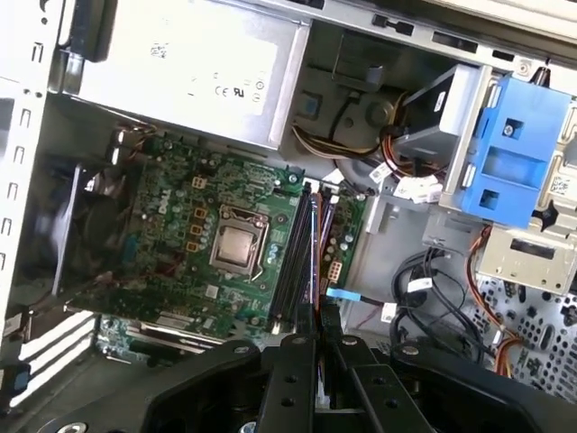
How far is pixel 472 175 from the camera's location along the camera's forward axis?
21.5 centimetres

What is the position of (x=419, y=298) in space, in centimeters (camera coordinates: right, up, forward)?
(13.6, -8.1, 36.9)

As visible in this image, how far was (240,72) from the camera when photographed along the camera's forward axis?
8.52 inches

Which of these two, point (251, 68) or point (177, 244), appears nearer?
point (251, 68)

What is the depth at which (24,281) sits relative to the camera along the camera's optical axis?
233mm

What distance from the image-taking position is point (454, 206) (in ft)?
0.733

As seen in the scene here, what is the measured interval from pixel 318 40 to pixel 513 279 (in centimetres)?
20.4

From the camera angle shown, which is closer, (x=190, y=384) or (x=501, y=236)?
(x=190, y=384)

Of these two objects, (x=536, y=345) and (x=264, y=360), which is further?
(x=536, y=345)

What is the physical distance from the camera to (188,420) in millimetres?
92

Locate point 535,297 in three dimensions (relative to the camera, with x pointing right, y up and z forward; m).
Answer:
(0.216, -0.067, 0.309)

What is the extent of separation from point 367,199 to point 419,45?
189 millimetres

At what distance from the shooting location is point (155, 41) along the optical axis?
0.214 meters

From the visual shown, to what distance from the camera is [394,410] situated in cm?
7.7

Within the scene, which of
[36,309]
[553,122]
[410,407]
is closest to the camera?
[410,407]

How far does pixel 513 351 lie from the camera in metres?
0.318

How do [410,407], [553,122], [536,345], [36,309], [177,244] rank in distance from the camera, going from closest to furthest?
[410,407]
[553,122]
[36,309]
[536,345]
[177,244]

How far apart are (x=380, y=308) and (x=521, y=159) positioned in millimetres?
230

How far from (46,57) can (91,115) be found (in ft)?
0.191

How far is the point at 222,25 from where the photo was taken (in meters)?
0.213

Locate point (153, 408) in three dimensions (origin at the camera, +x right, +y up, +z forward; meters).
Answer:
(-0.030, -0.042, 0.079)

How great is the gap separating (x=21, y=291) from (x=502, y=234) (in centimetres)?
31.4

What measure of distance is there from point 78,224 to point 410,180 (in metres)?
0.238
